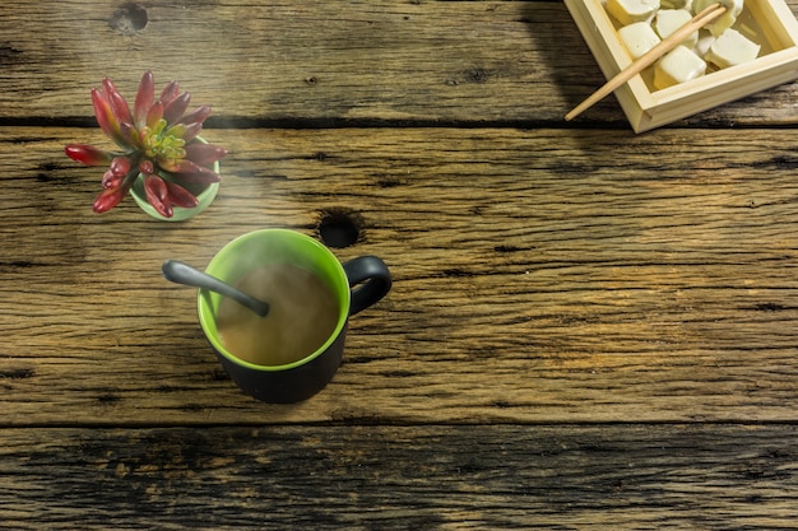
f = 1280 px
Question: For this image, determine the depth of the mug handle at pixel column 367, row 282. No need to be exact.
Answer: It's about 77cm away.

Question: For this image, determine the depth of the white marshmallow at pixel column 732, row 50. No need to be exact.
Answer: It's about 85cm away.

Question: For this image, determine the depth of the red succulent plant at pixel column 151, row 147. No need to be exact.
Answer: It's about 76cm away.

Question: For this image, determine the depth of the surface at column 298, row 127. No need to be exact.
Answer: It's about 86cm away.

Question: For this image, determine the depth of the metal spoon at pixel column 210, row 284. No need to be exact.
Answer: It's about 71cm away.

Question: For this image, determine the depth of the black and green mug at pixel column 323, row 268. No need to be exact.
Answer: It's about 75cm away.

